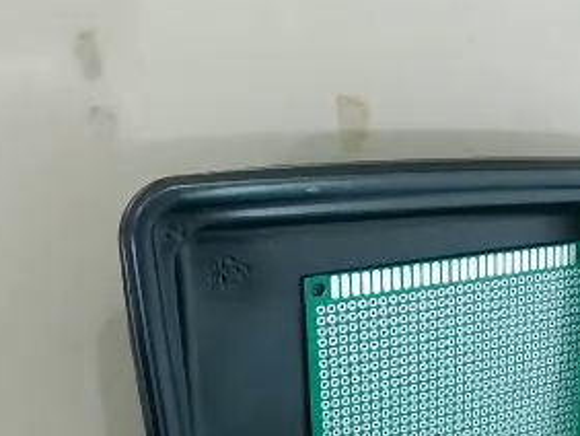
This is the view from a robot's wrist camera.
does point (282, 182) sit further than 10cm away from the lens
(yes/no) yes
Depth reading at point (478, 62)? No need to be exact. 17cm
Does the gap between the lens and point (75, 9) exceed 28cm? (yes/no) no
Out of point (437, 194) and point (323, 85), which is closer in? point (437, 194)
Camera distance of point (408, 35)? No need to be exact. 16cm
So how far is point (478, 62) from point (408, 35)? No need to be exact. 2cm
In this picture, how far from the camera is point (476, 27)? No need to be exact. 17cm
